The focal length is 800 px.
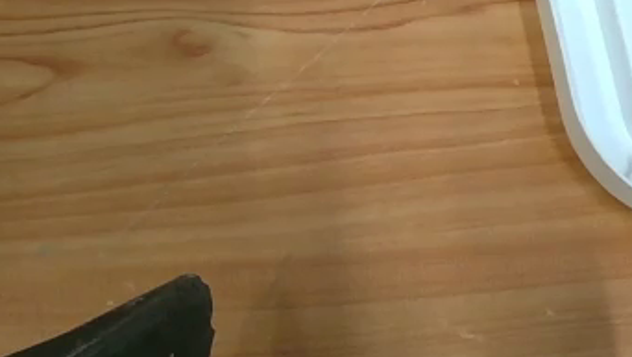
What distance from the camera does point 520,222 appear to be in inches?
7.29

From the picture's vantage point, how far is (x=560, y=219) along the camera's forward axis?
18.5cm

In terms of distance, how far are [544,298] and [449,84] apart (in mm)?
58

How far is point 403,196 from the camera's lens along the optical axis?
188mm

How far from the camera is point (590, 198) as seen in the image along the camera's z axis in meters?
0.187

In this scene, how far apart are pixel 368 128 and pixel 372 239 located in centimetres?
2.8

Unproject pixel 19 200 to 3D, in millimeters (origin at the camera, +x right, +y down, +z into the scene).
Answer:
(-63, 5, 188)

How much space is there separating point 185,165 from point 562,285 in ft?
0.300

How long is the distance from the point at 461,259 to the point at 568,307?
28mm

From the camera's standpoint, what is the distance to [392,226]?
0.608 ft

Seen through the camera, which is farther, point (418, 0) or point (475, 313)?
point (418, 0)

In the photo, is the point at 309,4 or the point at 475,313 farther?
the point at 309,4

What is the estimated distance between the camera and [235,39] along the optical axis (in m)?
0.202

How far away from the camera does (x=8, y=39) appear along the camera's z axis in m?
0.202

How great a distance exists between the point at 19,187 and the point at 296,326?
0.068 meters

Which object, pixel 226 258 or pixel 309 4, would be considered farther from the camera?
pixel 309 4

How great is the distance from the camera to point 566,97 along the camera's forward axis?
0.623ft

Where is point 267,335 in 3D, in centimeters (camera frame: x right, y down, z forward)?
(-1.0, 3.4, 17.7)

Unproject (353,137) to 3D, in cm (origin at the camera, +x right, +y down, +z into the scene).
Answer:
(1.0, -1.0, 19.3)

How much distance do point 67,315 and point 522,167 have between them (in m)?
0.107

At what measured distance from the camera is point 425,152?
192 millimetres
